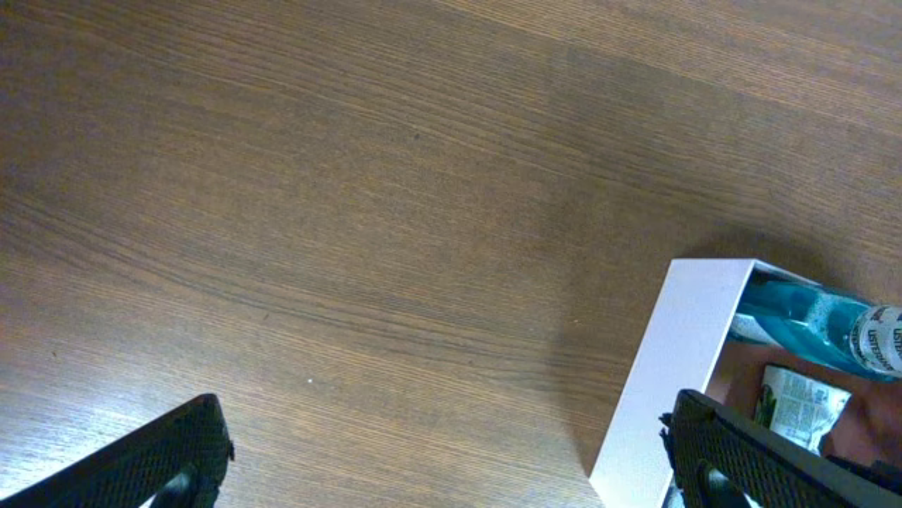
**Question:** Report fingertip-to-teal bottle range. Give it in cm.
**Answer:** 23.1

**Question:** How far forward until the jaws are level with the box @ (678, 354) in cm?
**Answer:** 17.6

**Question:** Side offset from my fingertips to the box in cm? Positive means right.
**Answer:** 15.3

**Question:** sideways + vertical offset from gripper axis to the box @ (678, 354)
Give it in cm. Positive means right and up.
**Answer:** [15.3, -12.4]

